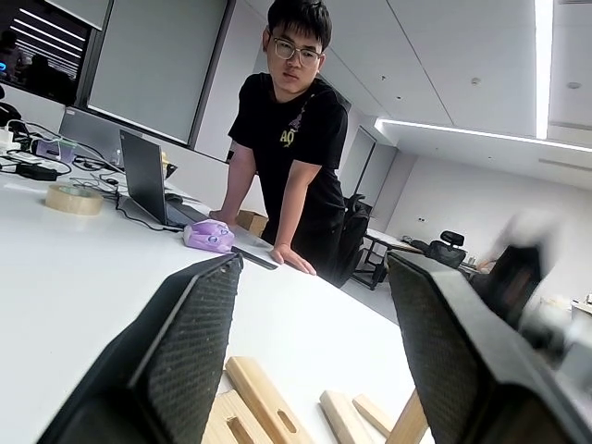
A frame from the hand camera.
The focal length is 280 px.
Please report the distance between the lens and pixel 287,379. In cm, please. I'd say 39.5 cm.
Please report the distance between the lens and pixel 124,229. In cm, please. 71.0 cm or so.
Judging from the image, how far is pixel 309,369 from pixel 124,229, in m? roughly 0.584 m
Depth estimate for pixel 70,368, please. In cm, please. Maybe 28.7 cm.
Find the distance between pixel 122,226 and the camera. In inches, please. That's 28.7 in.
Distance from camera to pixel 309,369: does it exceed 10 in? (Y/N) Y.
